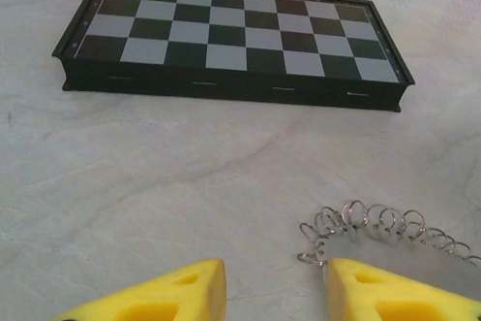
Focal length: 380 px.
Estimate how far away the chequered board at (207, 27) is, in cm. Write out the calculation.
Actual size ~ 32.5 cm
Edge pixels: (92, 19), (382, 41)
Size in the image = sqrt((382 - 92)**2 + (41 - 19)**2) = 291 px
Distance = focal length * actual size / size in the image = 380 * 32.5 / 291 = 42.4 cm
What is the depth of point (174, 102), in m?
0.38
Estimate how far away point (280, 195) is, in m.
0.33
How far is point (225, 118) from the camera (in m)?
0.38
